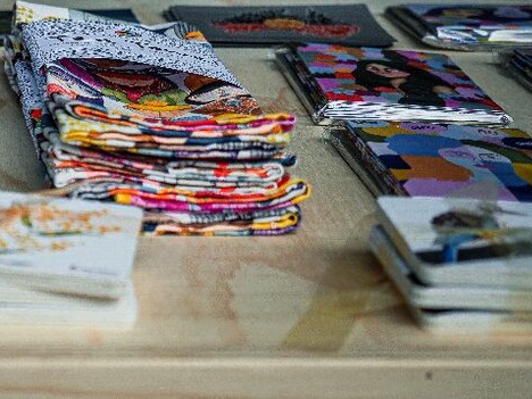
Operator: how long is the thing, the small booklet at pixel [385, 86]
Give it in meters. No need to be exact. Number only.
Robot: 0.14
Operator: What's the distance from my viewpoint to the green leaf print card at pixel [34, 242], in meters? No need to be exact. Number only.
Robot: 0.77
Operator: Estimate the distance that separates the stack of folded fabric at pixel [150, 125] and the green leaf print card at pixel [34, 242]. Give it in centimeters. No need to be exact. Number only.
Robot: 11
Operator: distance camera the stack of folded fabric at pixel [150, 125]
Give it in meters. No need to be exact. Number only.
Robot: 0.84
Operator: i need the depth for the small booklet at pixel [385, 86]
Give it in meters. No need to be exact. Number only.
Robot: 1.02
